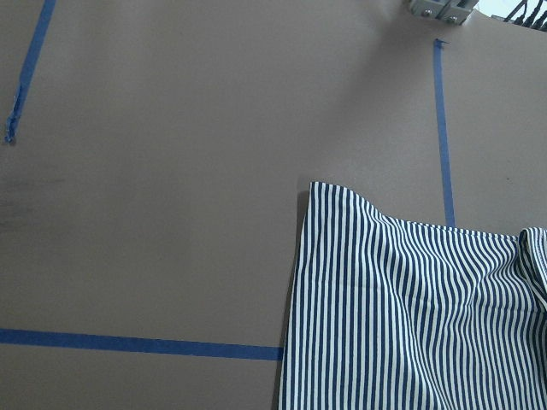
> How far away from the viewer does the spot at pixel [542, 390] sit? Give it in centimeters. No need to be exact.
About 35 cm from the camera.
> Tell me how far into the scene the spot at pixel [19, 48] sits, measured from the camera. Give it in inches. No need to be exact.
About 14 in.
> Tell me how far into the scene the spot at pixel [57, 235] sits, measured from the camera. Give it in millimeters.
That's 307 mm.
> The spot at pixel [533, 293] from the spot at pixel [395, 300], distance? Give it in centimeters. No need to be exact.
The distance is about 14 cm.
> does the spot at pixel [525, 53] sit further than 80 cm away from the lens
Nope.
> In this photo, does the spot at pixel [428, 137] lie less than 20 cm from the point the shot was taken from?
Nope.
